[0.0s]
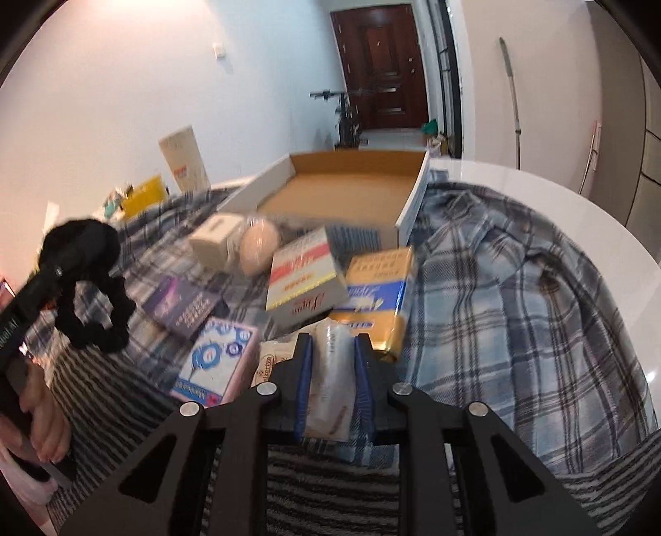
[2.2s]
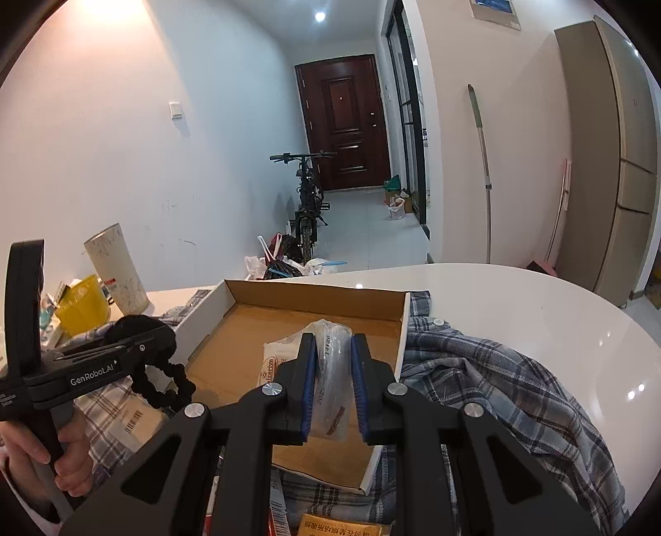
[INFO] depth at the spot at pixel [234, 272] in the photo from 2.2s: 152 cm
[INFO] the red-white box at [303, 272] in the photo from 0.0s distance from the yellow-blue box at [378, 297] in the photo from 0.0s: 6 cm
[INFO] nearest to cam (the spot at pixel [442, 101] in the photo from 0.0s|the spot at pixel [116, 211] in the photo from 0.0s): the spot at pixel [116, 211] in the photo from 0.0s
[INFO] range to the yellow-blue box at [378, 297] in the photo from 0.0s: 16 cm
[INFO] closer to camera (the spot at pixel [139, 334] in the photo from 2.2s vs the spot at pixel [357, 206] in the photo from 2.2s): the spot at pixel [139, 334] in the photo from 2.2s
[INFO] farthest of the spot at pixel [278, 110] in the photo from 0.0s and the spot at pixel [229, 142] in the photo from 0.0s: the spot at pixel [278, 110] in the photo from 0.0s
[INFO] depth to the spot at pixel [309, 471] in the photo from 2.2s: 14 cm
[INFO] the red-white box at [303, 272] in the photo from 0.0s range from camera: 18 cm
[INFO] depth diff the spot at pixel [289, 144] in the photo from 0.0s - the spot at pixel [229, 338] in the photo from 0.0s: 155 cm
